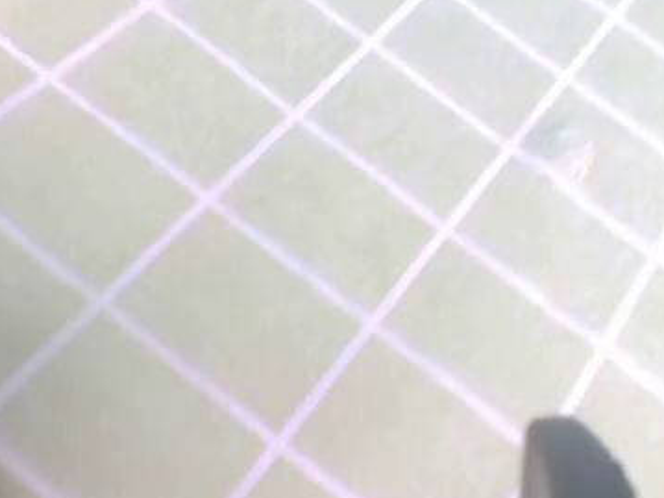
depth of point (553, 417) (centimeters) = 28.5
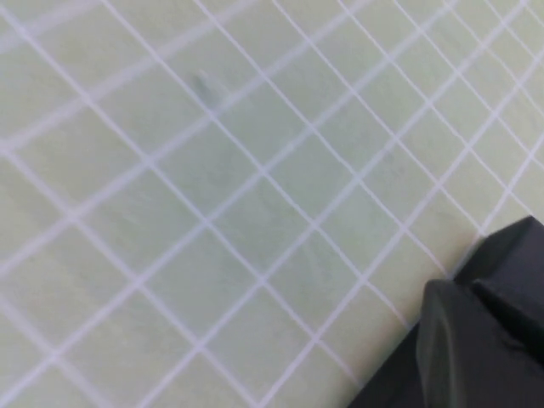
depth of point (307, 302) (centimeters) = 26.4
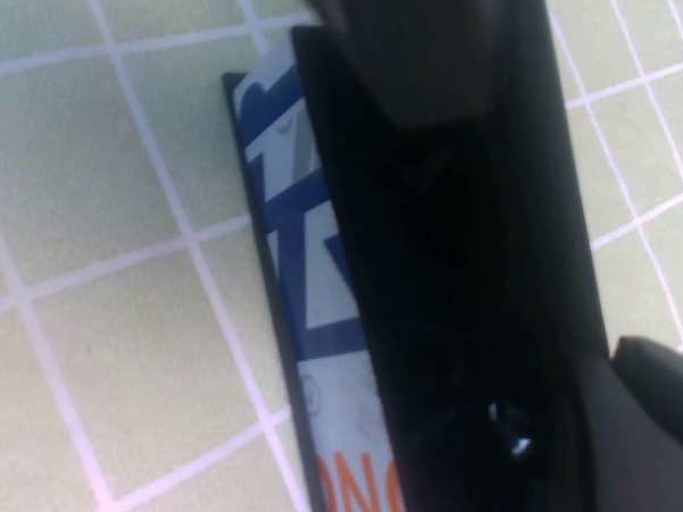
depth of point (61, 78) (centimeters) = 16.1
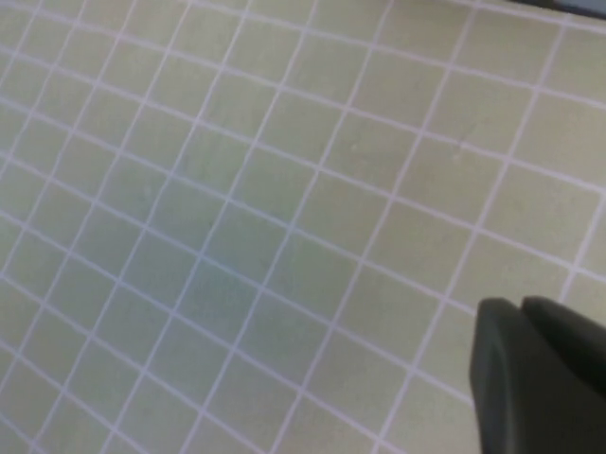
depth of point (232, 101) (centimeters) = 37.9
